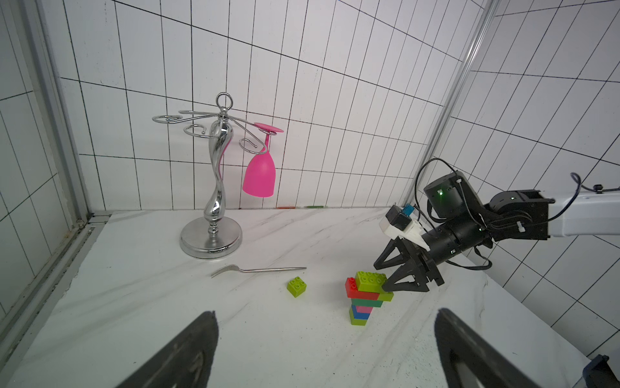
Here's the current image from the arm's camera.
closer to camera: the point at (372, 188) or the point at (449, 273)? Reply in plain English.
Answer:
The point at (449, 273), it seems.
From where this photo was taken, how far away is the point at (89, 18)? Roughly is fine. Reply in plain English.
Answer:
Roughly 44cm.
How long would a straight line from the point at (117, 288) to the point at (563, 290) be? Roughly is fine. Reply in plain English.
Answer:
Roughly 111cm in a straight line.
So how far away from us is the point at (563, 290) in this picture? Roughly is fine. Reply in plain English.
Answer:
That's 63cm.
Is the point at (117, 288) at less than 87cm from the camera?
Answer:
Yes
